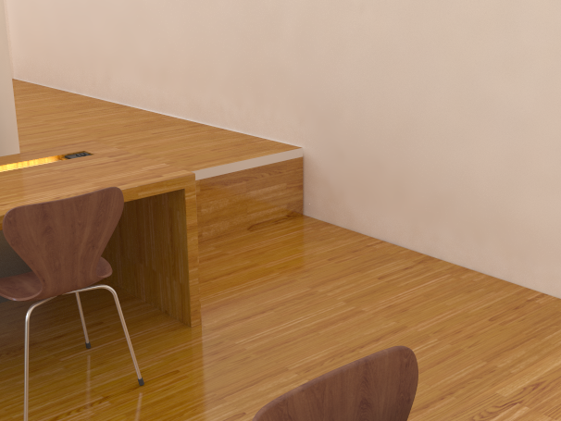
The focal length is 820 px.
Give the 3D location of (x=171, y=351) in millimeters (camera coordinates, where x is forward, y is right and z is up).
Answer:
(2952, -393, -508)

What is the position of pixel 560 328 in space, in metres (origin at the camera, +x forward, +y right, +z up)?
(3.12, 1.05, -0.44)

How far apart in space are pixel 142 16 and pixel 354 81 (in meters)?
1.92

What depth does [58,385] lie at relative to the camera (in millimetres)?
2720

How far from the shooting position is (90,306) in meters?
3.33

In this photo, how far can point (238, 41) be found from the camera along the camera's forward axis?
4.62m

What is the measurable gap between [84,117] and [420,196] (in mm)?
2466

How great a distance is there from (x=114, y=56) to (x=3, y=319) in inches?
114

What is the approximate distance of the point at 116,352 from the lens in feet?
9.67

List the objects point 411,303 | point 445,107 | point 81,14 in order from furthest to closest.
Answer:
point 81,14, point 445,107, point 411,303

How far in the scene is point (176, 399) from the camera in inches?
104

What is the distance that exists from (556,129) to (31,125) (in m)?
3.19

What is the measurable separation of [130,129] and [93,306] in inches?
71.2

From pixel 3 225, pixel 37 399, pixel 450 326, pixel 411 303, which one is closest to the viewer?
pixel 3 225

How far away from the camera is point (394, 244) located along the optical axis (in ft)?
13.2

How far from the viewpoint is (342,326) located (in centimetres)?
314

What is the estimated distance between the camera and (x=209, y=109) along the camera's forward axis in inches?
195

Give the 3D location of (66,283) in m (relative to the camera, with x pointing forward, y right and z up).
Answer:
(2.48, -0.65, -0.22)

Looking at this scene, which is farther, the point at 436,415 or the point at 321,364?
the point at 321,364

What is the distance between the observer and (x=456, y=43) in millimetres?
3515

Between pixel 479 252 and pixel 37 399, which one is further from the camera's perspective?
pixel 479 252

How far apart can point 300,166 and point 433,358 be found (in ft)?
5.70

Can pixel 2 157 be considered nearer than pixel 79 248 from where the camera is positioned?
No
